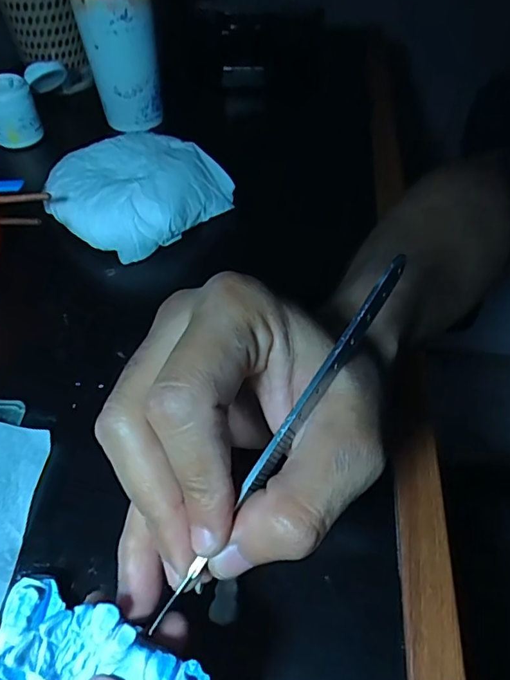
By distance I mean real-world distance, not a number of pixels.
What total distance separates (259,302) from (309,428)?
0.145ft

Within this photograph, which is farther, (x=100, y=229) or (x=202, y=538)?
(x=100, y=229)

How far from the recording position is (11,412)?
0.299 metres

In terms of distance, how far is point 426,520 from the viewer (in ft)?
0.830

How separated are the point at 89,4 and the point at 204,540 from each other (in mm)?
436

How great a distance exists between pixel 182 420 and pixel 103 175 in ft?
1.019

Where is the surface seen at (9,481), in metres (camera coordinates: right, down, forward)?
(-0.129, 0.074, 0.268)

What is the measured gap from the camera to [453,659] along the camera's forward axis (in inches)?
8.44

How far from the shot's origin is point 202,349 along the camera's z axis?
5.82 inches

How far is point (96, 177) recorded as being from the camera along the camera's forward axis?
0.392m

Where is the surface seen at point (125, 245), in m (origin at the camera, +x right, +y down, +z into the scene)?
(-0.094, -0.068, 0.373)

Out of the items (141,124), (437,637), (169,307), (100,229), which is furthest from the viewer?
(141,124)

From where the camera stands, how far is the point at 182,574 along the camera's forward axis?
0.501ft

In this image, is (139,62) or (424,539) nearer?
(424,539)

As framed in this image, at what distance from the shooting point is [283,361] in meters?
0.167

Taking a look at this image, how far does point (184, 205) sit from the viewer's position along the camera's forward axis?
38.2 centimetres

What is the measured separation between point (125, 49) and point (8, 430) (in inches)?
13.33

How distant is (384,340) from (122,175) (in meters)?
0.269

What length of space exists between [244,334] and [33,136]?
0.428 m

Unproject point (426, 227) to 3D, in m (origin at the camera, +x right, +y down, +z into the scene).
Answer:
(0.097, -0.063, 0.288)

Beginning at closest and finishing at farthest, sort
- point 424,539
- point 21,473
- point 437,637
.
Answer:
point 437,637, point 424,539, point 21,473

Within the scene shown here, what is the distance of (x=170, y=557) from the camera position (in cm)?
15.3

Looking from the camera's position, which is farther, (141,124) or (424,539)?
(141,124)
